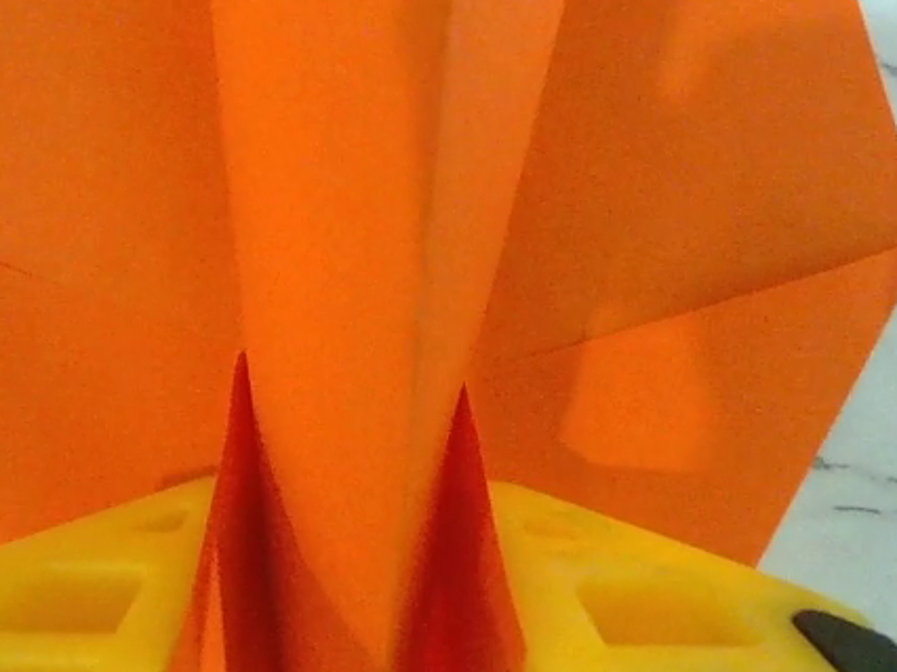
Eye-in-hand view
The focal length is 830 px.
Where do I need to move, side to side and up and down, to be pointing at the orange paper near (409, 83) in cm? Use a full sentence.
The planar move that aligns the end effector with the orange paper near (409, 83) is 0.4 cm to the right and 5.1 cm up.

